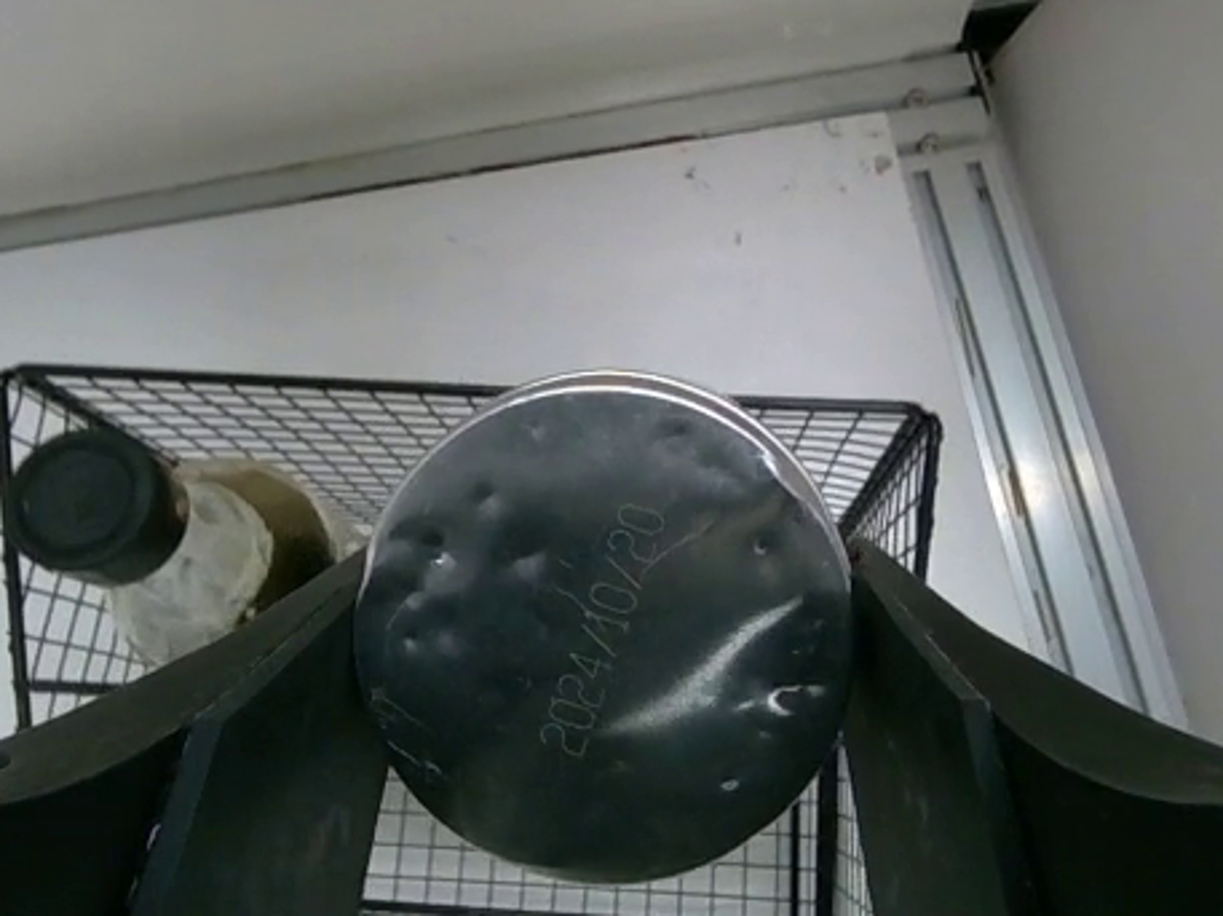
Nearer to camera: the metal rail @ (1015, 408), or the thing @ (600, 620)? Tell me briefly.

It looks like the thing @ (600, 620) is nearer.

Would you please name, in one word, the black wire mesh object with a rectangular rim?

Basket

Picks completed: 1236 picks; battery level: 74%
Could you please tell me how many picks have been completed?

1236 picks

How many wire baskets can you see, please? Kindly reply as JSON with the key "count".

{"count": 1}

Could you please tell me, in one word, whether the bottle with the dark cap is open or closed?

Closed

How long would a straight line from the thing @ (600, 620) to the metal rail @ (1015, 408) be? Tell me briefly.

I'd say 465 millimeters.

